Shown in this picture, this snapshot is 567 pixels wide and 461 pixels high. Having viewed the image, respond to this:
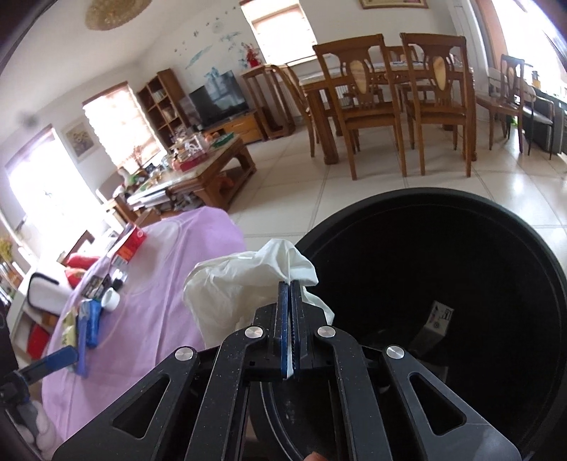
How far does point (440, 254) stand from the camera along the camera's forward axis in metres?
0.210

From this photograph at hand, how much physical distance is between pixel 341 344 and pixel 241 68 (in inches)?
152.57

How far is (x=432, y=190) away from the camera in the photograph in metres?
0.184

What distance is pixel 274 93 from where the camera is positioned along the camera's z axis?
2605mm

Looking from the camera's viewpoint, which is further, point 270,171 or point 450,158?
point 270,171

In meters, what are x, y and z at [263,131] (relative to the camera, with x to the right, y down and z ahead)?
(-0.304, -1.587, 3.012)

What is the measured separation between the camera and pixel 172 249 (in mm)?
295

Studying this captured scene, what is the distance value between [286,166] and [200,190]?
90.6cm

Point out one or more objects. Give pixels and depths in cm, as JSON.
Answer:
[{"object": "black trash bin", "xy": [460, 270], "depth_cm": 20.2}, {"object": "white tissue", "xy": [244, 284], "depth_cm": 13.2}]

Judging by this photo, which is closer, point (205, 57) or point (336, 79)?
point (336, 79)

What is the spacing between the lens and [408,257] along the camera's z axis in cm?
22.5

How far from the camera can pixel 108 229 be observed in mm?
2676

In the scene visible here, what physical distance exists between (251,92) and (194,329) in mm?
3252

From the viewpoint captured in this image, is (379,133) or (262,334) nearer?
(262,334)

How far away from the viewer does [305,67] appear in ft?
8.252

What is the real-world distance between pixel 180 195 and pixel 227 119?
76.96 inches

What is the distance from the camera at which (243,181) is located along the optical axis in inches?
84.77

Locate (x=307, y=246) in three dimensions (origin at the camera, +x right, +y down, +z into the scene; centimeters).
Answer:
(2.1, 0.8, 19.8)
